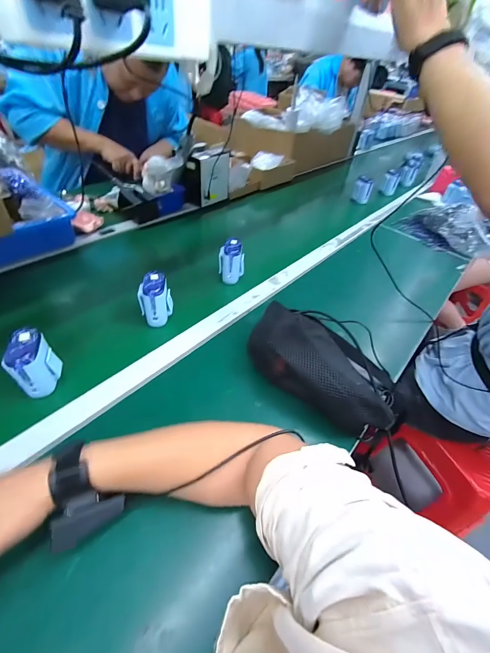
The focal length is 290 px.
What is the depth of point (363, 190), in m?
1.08
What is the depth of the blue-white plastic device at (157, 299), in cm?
55.0
